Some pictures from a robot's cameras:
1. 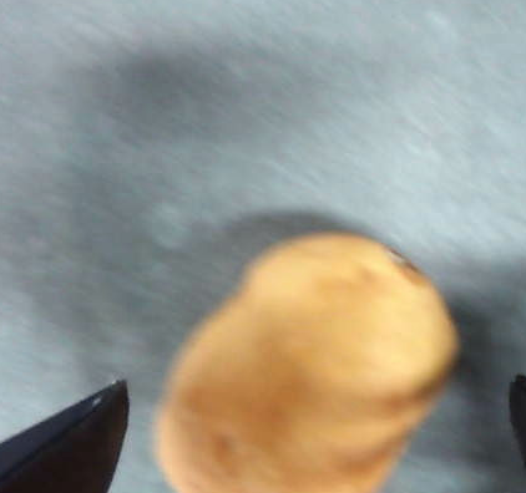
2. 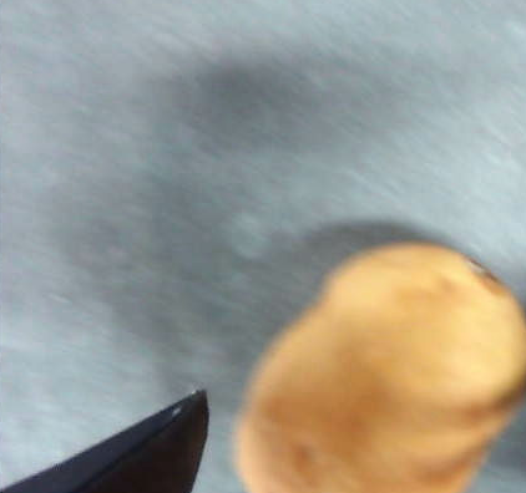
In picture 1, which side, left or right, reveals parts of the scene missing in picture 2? right
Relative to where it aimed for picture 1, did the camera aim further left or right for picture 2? left
